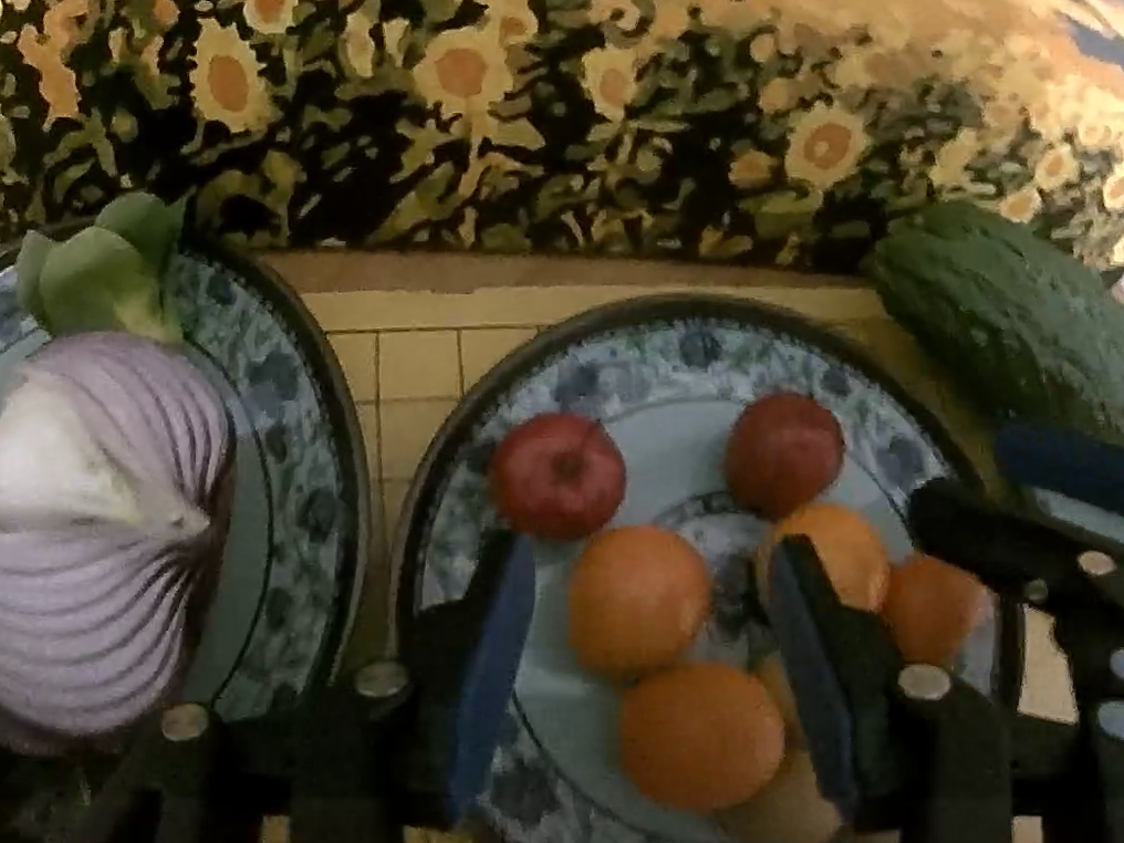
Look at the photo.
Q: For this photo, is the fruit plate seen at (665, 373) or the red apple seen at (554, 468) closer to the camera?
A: The red apple is closer to the camera.
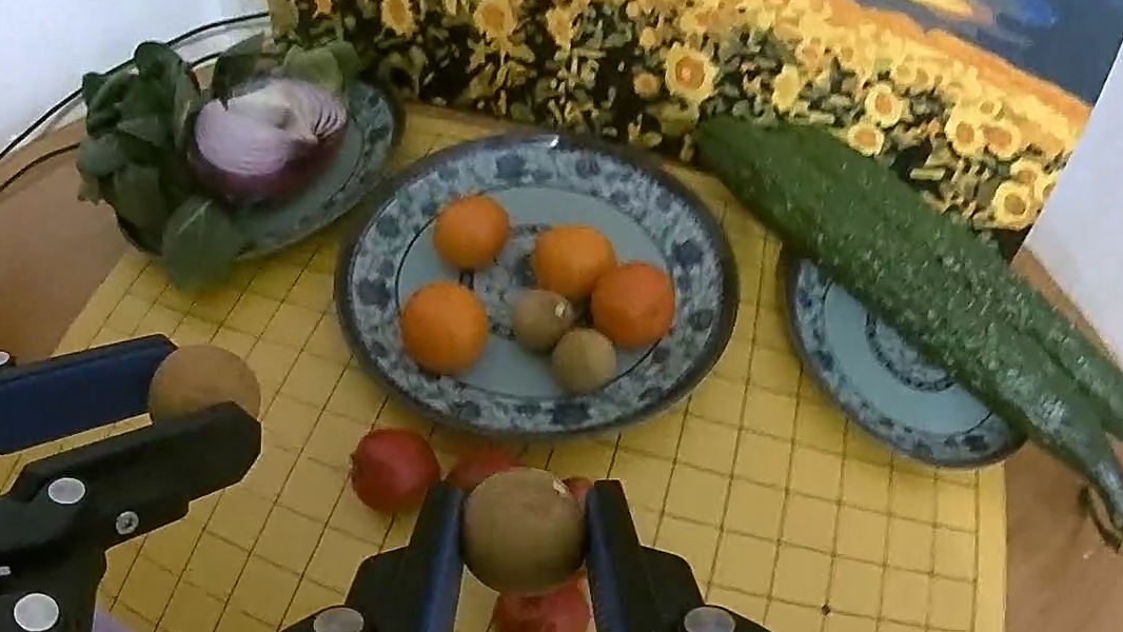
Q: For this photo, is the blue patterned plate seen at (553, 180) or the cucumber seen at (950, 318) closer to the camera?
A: The cucumber is closer to the camera.
